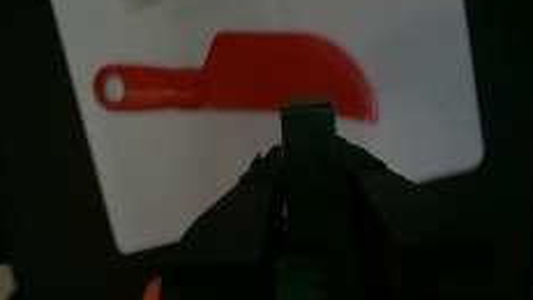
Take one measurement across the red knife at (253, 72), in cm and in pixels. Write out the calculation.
True span ≈ 18.2 cm
Edges: (103, 67), (365, 77)
Span in pixels = √((365 - 103)² + (77 - 67)²) = 262 px
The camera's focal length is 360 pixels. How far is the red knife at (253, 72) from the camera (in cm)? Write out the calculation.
Depth = focal length · true span / span in pixels = 360 · 18.2 / 262 = 25.0 cm
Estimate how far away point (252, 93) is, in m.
0.240
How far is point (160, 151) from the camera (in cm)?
25.8
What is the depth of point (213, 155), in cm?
25.2
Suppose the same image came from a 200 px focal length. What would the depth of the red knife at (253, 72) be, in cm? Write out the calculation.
Depth = focal length · true span / span in pixels = 200 · 18.2 / 262 = 13.9 cm
